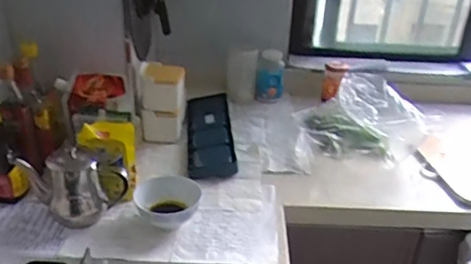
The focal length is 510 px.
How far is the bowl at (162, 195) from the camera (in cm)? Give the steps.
Edge pixels: (132, 197), (201, 197)
Real size ≈ 13.0 cm
Size in pixels = 201 − 132 = 69 px
Distance from the camera = focal length × real size ÷ size in pixels = 510 × 13.0 ÷ 69 = 96.1 cm
